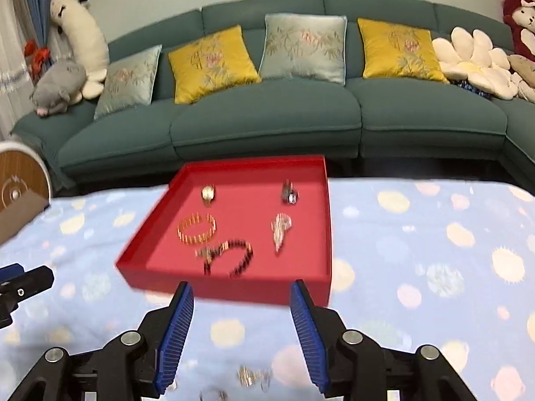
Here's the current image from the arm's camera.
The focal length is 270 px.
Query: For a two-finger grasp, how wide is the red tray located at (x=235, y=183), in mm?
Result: about 252 mm
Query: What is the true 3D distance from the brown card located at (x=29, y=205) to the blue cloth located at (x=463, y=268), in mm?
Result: about 904 mm
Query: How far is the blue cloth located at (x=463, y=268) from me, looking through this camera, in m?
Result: about 0.235 m
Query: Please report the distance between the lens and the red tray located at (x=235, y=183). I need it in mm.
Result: about 461 mm
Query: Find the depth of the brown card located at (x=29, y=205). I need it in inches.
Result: about 22.2 in
